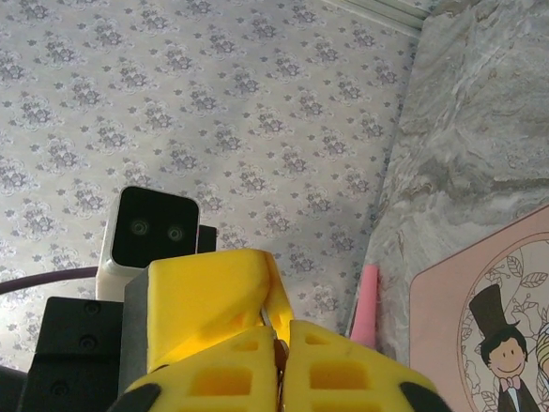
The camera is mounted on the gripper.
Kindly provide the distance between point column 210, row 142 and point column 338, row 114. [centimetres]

25.2 centimetres.

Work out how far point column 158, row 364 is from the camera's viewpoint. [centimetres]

9.4 centimetres.

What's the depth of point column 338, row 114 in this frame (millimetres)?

714 millimetres.

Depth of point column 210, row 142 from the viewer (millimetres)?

670 millimetres.

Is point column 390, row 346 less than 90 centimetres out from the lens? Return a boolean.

True

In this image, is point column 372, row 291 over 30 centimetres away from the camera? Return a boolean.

True

